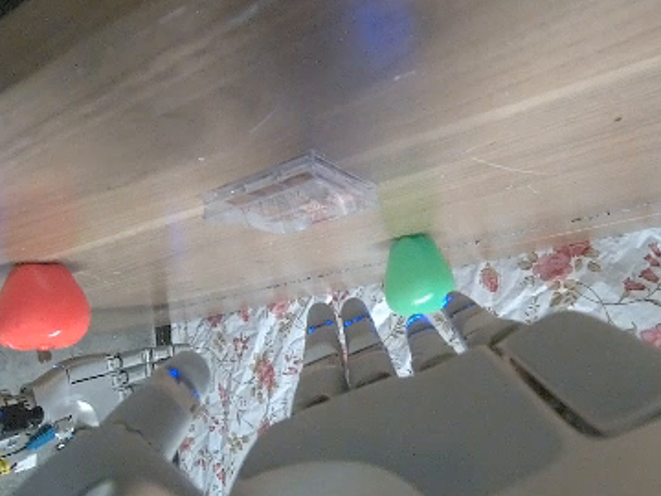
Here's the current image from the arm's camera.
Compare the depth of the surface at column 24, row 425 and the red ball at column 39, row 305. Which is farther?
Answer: surface at column 24, row 425
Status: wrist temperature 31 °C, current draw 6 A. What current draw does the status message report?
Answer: 6 A
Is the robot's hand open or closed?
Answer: The hand is open, with its fingers extended.
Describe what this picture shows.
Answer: A grey robotic hand reaches over a floral cloth towards a wooden surface, with a rounded green object, a rounded red object and a clear plastic case in view.
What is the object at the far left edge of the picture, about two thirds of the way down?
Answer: It is a smooth, rounded red object.
